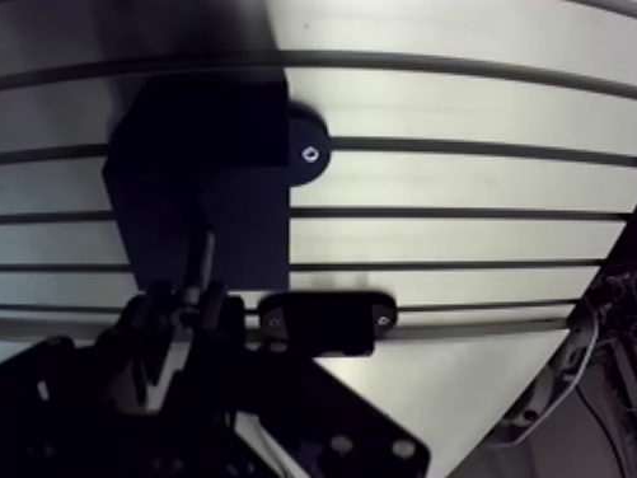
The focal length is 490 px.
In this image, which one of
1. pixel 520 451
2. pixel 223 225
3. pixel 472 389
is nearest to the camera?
pixel 223 225

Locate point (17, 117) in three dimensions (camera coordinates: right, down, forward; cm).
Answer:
(-16.4, -6.9, 22.5)

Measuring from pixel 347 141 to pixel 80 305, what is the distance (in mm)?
241

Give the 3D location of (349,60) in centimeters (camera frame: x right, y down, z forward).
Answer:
(1.6, -8.7, 22.8)

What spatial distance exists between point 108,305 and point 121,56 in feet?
0.68

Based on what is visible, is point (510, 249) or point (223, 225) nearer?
point (223, 225)

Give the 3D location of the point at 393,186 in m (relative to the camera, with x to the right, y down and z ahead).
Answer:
(0.044, -0.031, 0.282)

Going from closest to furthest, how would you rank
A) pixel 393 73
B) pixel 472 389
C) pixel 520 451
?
pixel 393 73 < pixel 472 389 < pixel 520 451

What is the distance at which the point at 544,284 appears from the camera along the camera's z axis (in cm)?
36.1

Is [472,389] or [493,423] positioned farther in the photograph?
[493,423]

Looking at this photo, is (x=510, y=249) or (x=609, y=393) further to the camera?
(x=609, y=393)

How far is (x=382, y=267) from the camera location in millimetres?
337

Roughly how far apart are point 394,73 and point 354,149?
0.167 ft

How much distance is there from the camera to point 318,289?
0.35 meters

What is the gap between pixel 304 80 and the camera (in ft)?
0.76

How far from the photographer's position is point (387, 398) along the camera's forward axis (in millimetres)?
453

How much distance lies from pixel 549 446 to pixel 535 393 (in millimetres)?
1610

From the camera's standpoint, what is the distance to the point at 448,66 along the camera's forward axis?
23.3 cm

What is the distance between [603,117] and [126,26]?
265 millimetres

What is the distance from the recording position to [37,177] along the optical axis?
0.26 meters

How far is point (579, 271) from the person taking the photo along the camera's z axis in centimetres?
35.3

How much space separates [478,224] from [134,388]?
247mm

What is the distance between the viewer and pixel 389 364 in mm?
404
